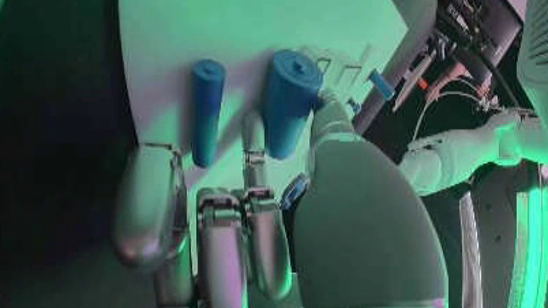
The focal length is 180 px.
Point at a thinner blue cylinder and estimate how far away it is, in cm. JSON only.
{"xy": [207, 109], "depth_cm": 7.7}
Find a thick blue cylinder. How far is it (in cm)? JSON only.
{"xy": [292, 101], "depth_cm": 11.2}
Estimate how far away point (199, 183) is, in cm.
13.6
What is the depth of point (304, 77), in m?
0.11
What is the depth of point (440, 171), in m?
0.34
